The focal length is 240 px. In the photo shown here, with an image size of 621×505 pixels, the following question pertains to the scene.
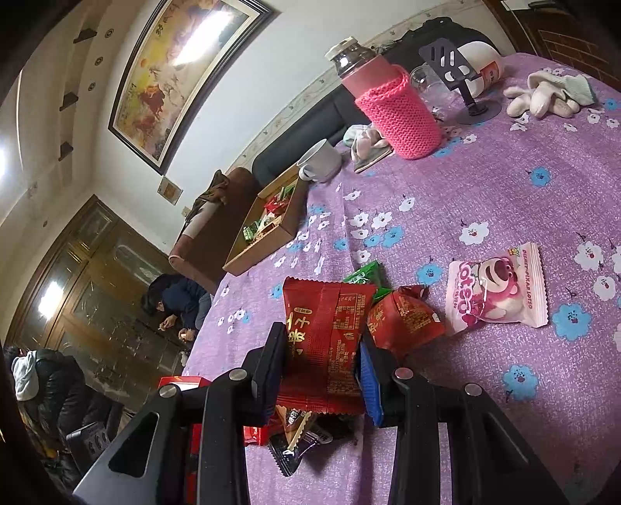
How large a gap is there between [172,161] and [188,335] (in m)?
1.642

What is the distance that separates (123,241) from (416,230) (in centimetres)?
359.1

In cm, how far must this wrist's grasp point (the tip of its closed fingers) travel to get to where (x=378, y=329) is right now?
5.0

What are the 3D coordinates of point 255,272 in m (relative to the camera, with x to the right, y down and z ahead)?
(-0.115, 0.010, 0.436)

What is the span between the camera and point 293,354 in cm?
10.5

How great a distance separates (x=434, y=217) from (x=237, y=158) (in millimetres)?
1946

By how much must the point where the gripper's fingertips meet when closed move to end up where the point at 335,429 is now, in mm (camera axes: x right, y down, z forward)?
(12, 79, 13)

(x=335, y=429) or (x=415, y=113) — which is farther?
(x=415, y=113)

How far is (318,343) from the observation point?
0.350 feet

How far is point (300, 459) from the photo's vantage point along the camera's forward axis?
130 mm

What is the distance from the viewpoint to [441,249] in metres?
0.177

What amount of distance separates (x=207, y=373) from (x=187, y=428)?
0.341 metres

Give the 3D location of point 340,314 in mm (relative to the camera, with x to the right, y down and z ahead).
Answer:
(12, 23, 113)

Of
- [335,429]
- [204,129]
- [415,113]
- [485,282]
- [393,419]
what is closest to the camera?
[393,419]

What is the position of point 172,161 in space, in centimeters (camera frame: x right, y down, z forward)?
(-139.5, -102.6, 184.5)

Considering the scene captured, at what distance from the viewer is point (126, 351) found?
210.1 centimetres

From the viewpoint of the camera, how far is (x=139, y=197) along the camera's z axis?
2254 millimetres

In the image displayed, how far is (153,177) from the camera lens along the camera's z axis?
2.009m

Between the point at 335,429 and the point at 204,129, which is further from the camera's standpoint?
the point at 204,129

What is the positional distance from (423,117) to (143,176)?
2.841m

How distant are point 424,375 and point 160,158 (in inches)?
102.05

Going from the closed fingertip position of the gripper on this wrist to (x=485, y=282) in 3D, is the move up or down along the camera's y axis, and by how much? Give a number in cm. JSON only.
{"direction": "up", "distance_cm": 2.8}

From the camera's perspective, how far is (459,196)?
18.9 cm

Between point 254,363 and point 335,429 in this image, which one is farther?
point 335,429

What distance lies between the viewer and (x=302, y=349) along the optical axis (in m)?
0.106

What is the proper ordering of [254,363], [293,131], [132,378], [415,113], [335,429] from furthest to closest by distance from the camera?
[132,378] → [293,131] → [415,113] → [335,429] → [254,363]

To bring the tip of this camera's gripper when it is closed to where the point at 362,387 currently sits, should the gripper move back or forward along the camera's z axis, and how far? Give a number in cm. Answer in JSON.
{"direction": "back", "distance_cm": 4.0}
